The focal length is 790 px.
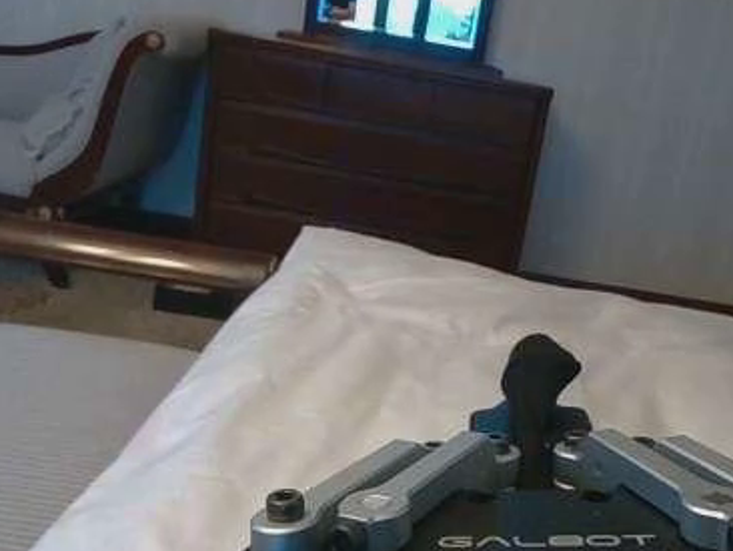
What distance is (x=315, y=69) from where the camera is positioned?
2637 mm

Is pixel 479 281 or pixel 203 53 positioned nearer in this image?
pixel 479 281

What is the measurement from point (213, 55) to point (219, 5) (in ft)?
1.707

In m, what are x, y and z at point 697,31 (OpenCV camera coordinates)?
(1.304, -0.965, 2.932)

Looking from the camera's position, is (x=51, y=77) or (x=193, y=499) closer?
(x=193, y=499)

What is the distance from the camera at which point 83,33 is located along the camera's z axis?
3.144m

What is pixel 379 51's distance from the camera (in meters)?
2.938

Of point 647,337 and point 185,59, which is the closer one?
point 647,337

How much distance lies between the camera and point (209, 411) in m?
0.767

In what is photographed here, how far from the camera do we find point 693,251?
3.182 m

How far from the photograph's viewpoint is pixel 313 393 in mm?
806

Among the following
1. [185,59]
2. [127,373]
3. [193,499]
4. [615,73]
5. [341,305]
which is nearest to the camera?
[193,499]

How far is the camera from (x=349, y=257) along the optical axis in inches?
48.53

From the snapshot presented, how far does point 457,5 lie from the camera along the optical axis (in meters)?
2.964

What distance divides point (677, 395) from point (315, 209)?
78.59 inches

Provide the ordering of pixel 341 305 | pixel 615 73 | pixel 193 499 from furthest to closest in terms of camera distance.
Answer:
pixel 615 73 > pixel 341 305 > pixel 193 499

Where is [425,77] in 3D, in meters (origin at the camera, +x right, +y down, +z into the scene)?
(0.200, -0.661, 2.610)

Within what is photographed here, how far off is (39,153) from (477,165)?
1398 mm

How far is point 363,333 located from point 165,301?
1.693 metres

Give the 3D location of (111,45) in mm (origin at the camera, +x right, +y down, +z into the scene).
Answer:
(-758, -696, 2474)

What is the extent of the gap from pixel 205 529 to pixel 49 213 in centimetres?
220.7

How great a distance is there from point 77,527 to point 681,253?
3.012 metres

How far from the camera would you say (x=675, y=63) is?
117.16 inches
